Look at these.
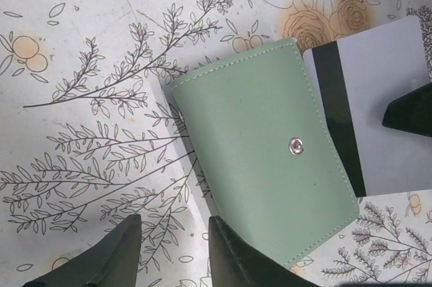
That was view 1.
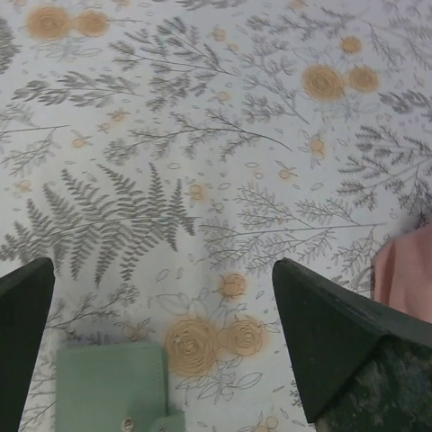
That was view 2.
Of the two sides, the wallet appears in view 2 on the left.
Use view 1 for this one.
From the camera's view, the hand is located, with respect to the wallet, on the left.
